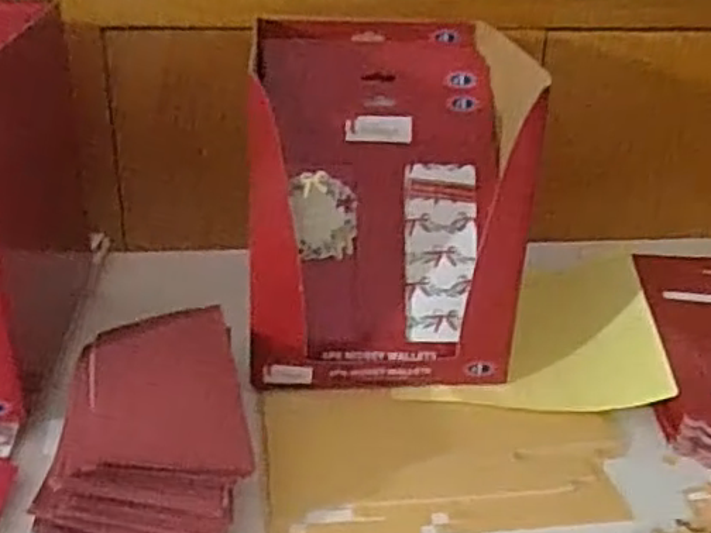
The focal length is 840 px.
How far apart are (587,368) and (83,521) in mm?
381

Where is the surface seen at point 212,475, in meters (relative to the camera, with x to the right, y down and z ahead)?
(-0.083, 0.122, 0.487)

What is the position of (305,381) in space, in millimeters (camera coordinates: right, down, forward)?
(-38, 88, 640)

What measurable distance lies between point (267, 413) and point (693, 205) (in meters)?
0.708

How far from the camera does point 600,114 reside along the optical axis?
1.095 m

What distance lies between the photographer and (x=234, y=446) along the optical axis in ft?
1.667

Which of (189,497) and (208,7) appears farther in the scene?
(208,7)

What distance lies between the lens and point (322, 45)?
73.9cm

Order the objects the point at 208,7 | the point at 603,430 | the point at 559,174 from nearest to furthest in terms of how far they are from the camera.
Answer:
1. the point at 603,430
2. the point at 208,7
3. the point at 559,174

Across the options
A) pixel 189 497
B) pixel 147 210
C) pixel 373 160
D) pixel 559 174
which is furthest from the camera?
pixel 559 174

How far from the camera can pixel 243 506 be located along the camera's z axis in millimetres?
537

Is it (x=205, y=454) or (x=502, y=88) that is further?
(x=502, y=88)

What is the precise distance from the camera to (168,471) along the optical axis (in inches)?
18.80

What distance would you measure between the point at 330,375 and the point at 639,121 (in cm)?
64.5

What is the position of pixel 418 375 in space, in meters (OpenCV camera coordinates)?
(0.049, 0.085, 0.647)

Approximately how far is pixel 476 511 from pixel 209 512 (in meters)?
0.176

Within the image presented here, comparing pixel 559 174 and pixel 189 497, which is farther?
pixel 559 174

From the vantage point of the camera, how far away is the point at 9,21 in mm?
616

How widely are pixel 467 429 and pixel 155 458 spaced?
23.1cm

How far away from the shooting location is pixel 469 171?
69.3 cm

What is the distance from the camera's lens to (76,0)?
73.1 cm

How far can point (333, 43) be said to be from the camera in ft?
2.425

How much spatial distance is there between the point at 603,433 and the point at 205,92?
516 mm
